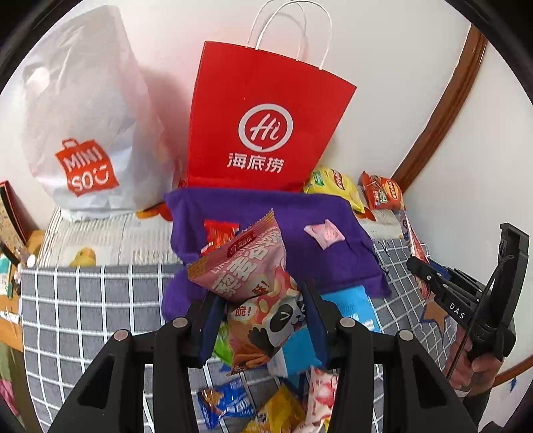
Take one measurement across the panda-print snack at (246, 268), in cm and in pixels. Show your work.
True size: about 3.2 cm
Opposite edges: (229, 242), (263, 294)
Apparent size = sqrt((263 - 229)^2 + (294 - 242)^2) = 62 px
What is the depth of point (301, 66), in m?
0.208
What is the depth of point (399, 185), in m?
0.652
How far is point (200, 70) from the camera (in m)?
0.192
